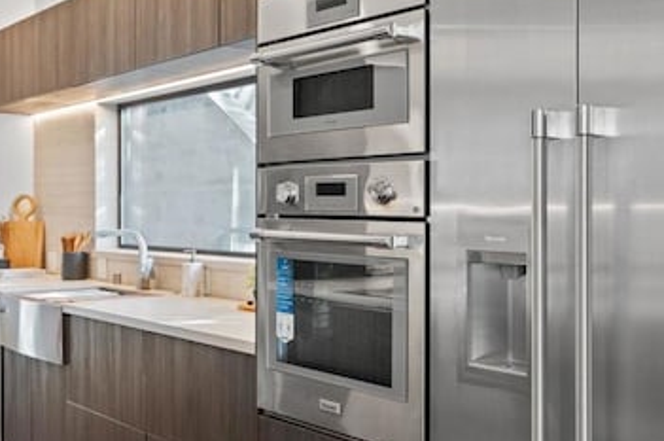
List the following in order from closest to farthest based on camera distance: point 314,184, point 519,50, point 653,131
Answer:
point 653,131
point 519,50
point 314,184

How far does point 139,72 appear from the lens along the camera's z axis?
4095 millimetres

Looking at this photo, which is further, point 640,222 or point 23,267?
point 23,267

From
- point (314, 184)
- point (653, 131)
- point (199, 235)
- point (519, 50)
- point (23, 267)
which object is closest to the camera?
point (653, 131)

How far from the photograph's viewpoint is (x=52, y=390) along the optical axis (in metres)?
4.05

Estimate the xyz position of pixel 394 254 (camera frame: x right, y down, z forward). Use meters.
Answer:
(0.15, 0.08, 2.12)

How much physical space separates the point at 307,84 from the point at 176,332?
105 centimetres

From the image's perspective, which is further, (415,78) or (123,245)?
(123,245)

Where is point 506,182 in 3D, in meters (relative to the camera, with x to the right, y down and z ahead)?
(0.35, -0.08, 1.82)

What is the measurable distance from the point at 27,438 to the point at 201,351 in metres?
1.74

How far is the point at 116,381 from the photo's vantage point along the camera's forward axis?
3.52 m

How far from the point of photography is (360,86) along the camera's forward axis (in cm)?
229

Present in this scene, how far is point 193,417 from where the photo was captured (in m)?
3.04

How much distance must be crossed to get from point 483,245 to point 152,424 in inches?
71.1

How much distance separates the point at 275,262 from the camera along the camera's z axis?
8.45ft

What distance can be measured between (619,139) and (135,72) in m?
2.92

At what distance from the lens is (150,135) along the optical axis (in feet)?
16.6

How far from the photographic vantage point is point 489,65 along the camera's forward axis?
1863 mm

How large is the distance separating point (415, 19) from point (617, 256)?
0.78 m

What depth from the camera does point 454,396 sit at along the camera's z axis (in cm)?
195

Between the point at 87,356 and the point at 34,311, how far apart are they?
0.53 meters

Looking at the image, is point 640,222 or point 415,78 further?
point 415,78

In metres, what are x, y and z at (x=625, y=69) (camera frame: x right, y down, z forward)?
(0.51, -0.27, 1.57)
